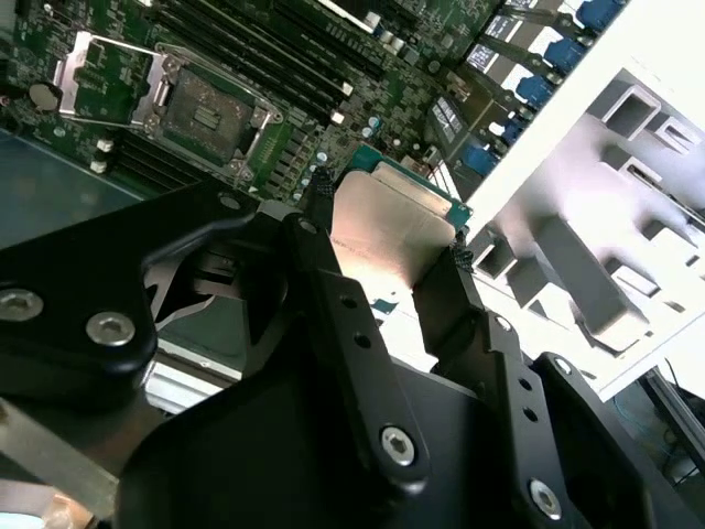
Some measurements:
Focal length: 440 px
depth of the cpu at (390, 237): 14.5 cm
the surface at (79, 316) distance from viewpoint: 6.3 cm
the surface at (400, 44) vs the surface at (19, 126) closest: the surface at (400, 44)
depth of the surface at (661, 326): 46.8 cm
